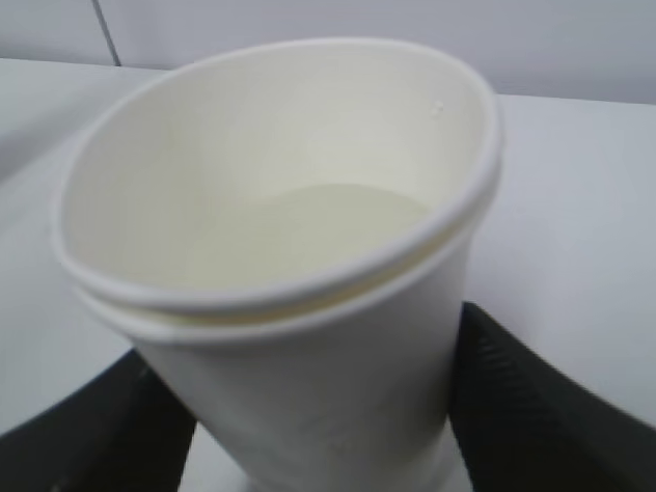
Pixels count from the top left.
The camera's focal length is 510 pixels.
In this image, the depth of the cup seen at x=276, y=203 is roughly 12.8 centimeters.
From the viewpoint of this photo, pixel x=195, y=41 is 38.7 centimeters away.
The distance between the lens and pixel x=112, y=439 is 7.1 centimeters.
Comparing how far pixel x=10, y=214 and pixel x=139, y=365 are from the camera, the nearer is pixel x=139, y=365.
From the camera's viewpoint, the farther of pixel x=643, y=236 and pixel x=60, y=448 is pixel x=643, y=236.
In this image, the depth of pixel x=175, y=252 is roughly 11.3 centimeters.
